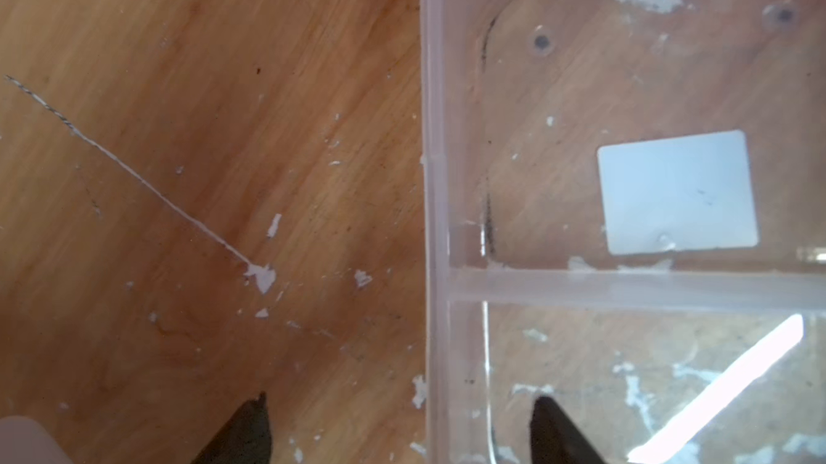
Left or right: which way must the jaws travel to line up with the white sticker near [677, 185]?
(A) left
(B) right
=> (B)
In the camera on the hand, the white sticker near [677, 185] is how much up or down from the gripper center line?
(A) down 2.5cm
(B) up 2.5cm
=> (B)
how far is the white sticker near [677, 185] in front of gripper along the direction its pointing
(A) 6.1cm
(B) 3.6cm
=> (A)
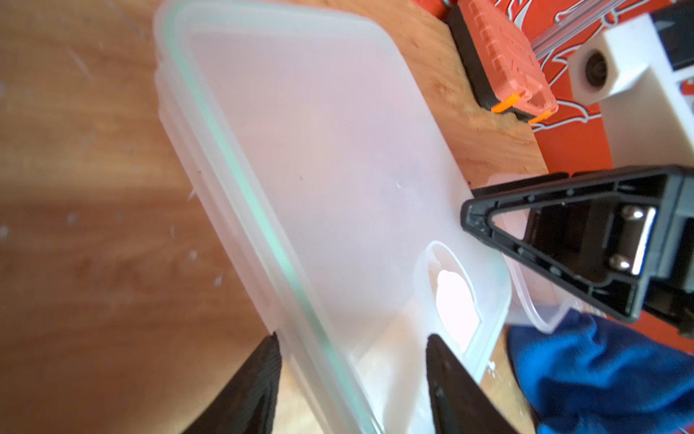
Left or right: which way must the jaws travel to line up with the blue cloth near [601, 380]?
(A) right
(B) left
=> (A)
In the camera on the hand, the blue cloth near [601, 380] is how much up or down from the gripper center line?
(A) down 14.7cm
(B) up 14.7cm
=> (A)
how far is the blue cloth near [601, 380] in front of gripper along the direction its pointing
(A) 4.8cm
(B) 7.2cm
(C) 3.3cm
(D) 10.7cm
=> (B)
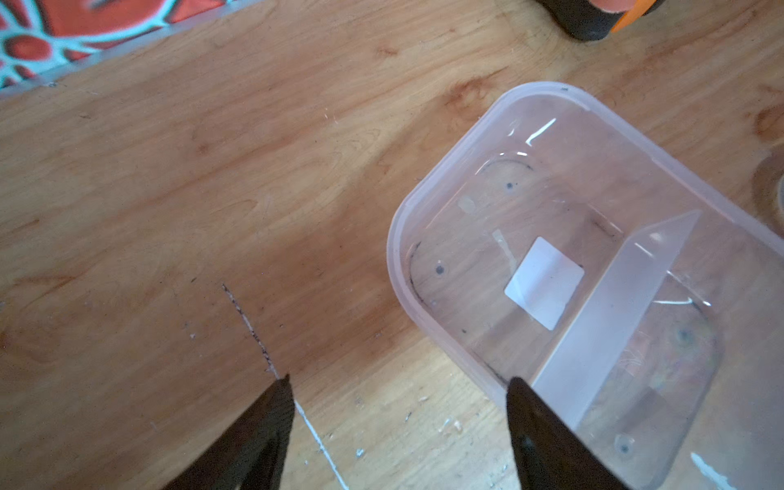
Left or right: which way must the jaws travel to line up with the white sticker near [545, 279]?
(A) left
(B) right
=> (B)
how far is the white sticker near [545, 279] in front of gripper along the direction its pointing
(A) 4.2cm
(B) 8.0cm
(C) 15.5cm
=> (B)
